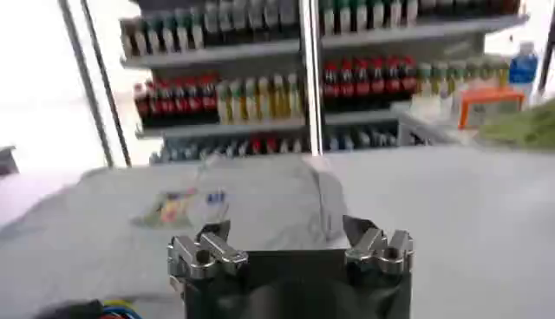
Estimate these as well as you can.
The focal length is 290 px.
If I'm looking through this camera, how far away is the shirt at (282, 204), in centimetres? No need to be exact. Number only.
44

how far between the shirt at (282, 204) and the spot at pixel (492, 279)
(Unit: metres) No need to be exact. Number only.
0.27

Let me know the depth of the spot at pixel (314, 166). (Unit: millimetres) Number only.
548

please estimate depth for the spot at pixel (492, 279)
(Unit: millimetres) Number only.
287

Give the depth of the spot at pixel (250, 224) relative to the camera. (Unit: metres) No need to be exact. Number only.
0.40

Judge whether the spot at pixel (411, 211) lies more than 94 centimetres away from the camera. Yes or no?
no

